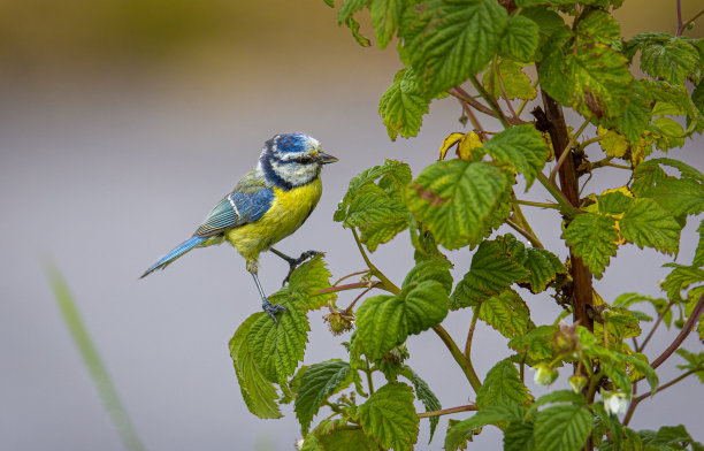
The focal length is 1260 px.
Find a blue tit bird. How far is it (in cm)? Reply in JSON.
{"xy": [265, 207], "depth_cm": 57.8}
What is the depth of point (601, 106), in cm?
42.4
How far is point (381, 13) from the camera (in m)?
0.412
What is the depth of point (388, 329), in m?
0.430
